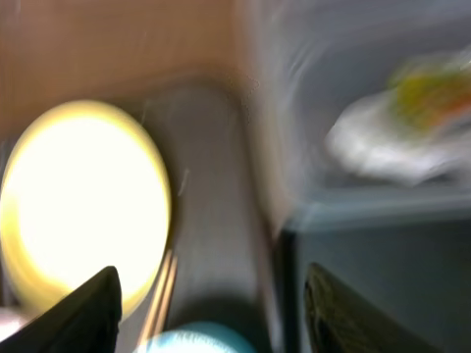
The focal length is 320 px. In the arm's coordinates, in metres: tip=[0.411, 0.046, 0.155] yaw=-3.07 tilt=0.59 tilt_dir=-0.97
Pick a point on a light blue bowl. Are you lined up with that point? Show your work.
Light blue bowl: at (203, 337)
Where the gripper would land: (273, 234)
Error right in the image ≈ -0.045 m
Error up in the image ≈ -0.072 m
Image right, in the arm's axes = (cos(yaw), sin(yaw)) = (cos(-3.07), sin(-3.07)) = (-0.997, -0.072)
Image up, in the arm's axes = (-sin(yaw), cos(yaw)) = (0.072, -0.997)
Move = error right * image right + error up * image up = -0.045 * (-0.997, -0.072) + (-0.072) * (0.072, -0.997) = (0.040, 0.075) m
New position = tip + move = (0.411, 0.046) + (0.040, 0.075) = (0.451, 0.121) m
Distance to move = sqrt(0.040^2 + 0.075^2) = 0.085 m
Lined up (within 0.02 m)? 0.085 >= 0.02, so no
